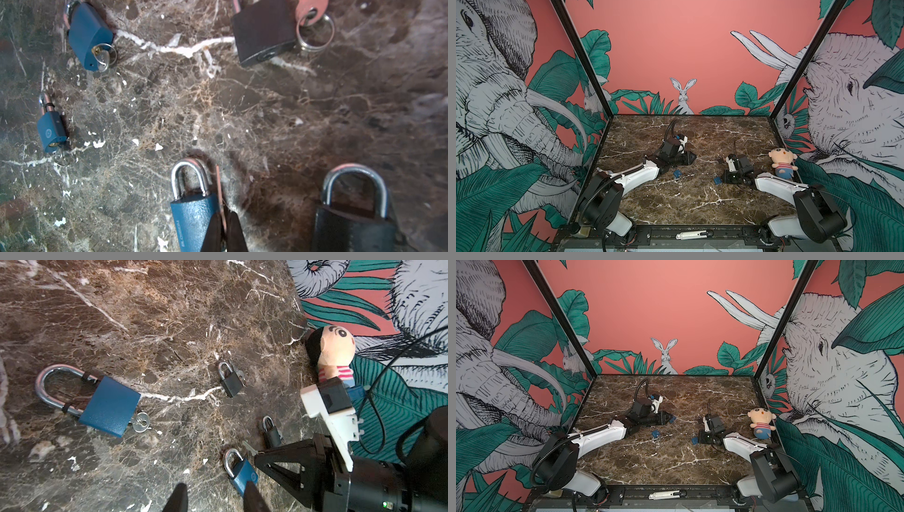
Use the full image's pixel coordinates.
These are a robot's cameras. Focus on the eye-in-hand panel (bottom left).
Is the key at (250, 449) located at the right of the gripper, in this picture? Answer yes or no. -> Yes
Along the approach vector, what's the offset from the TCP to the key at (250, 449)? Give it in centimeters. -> About 16.1 centimeters
